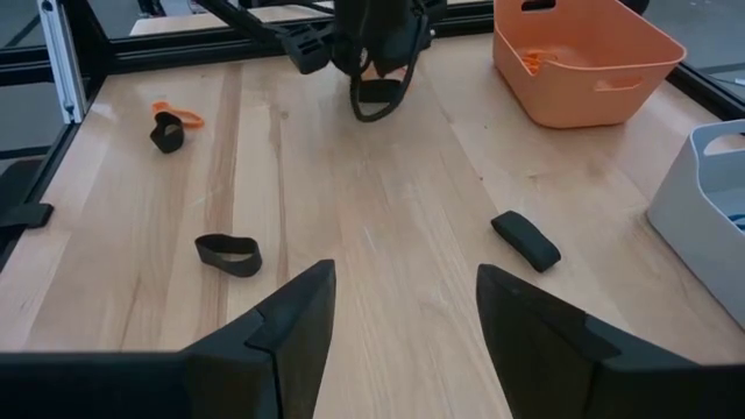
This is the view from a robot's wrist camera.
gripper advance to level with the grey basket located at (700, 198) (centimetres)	16.2
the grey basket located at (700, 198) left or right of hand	right
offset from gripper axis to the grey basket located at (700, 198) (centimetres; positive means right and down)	(22.4, 3.1)
